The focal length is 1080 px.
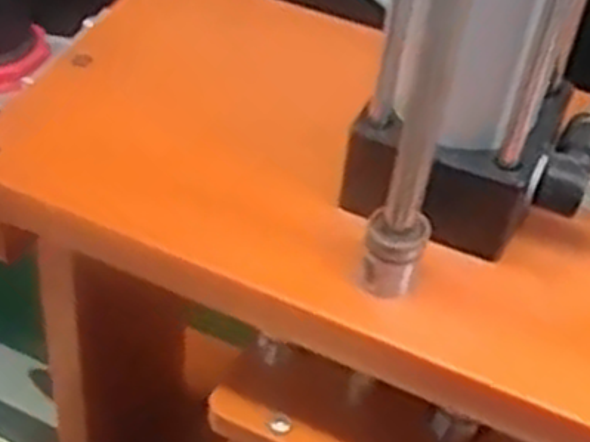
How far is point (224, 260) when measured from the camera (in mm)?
287

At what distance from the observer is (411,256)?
272 mm

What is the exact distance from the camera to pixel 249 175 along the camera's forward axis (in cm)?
31.2

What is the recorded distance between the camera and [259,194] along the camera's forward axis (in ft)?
1.006

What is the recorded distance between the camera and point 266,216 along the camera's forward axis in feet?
0.988

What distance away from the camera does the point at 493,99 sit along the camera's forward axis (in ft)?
0.890

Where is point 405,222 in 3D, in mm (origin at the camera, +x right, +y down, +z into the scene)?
(26, 1, 272)

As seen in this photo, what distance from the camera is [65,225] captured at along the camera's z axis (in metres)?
0.293

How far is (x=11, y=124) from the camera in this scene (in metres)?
0.323

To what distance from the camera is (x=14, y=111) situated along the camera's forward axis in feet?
1.068
